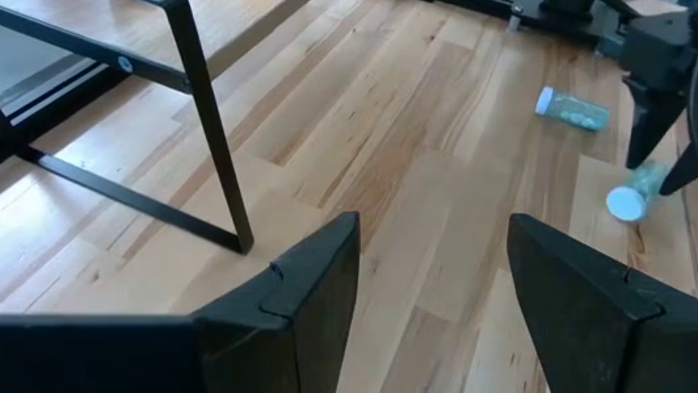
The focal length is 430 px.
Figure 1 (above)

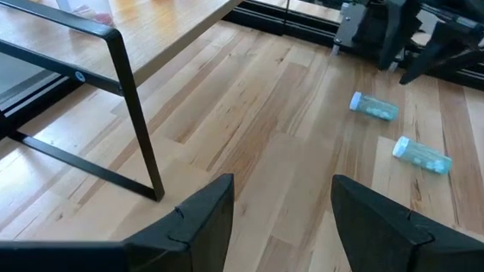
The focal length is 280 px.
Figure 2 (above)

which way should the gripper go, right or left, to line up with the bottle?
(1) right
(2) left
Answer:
(1)
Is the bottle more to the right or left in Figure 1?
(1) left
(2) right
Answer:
(2)
